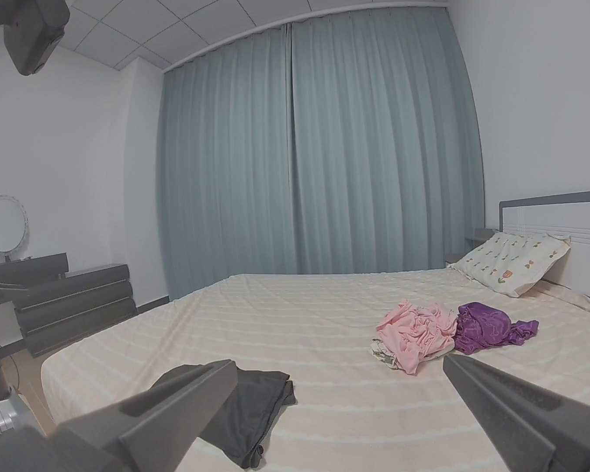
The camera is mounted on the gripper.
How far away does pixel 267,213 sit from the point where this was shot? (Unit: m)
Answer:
About 2.068 meters
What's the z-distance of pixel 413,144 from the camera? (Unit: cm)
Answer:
About 160.0 centimeters
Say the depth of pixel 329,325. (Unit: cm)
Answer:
About 76.9 centimeters
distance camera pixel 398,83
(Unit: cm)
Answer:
About 159.4 centimeters
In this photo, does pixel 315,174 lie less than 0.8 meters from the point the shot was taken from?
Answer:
No
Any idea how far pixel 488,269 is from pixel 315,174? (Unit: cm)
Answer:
About 146.8 centimeters
